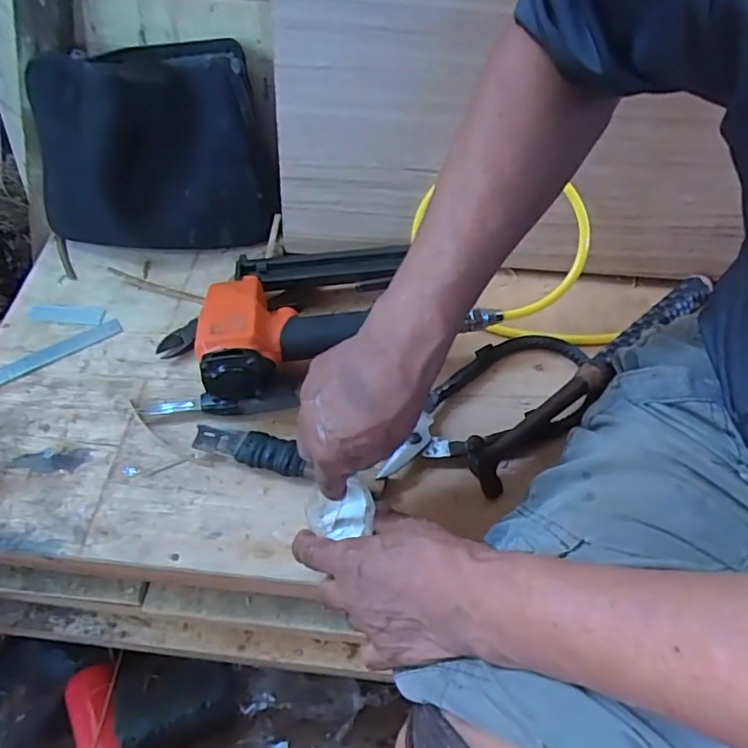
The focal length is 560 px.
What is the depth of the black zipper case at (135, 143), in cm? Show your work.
Endpoints: (40, 160), (271, 160)
Actual span ≈ 23.1 cm
Span in the image = 271 − 40 = 231 px
Distance = focal length × actual span ÷ span in the image = 560 × 23.1 ÷ 231 = 56.0 cm
